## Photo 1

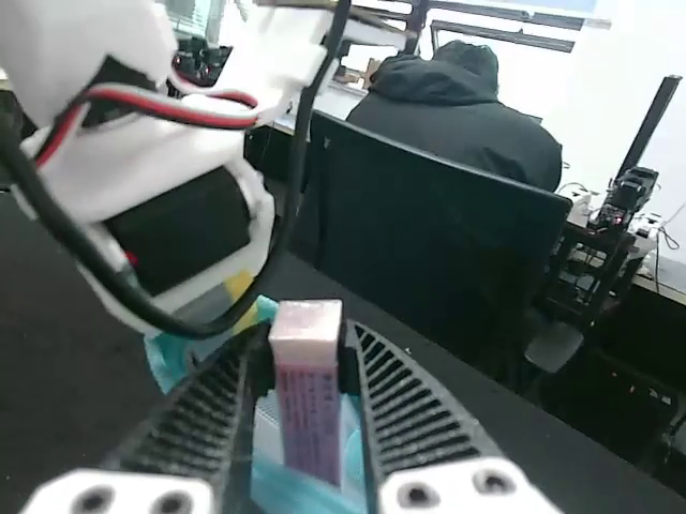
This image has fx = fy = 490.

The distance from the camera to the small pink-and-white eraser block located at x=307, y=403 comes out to 12.8 cm.
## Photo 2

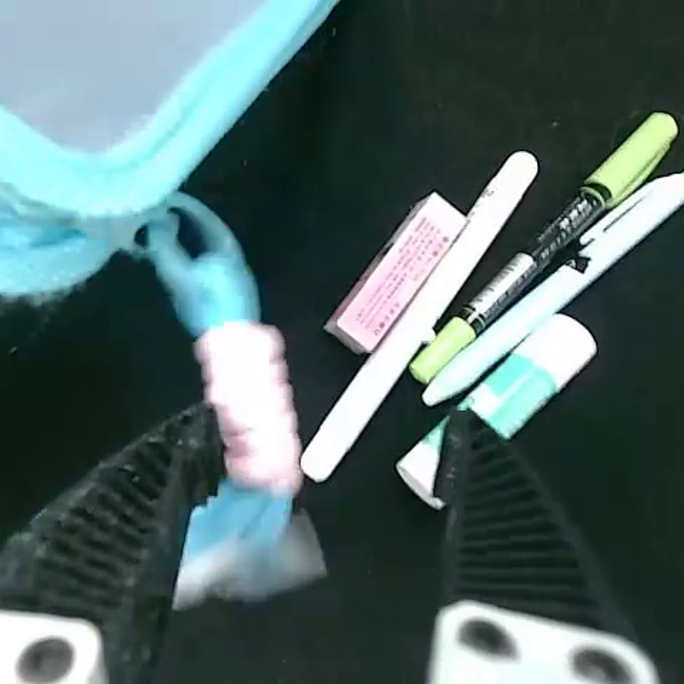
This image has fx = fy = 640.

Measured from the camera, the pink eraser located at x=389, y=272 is 22.5 cm away.
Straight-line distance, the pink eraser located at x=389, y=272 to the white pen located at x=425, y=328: 2.5 cm.
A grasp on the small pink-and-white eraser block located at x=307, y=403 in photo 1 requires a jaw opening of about 1.6 cm.
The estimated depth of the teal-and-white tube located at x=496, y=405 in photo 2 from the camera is 22.4 cm.
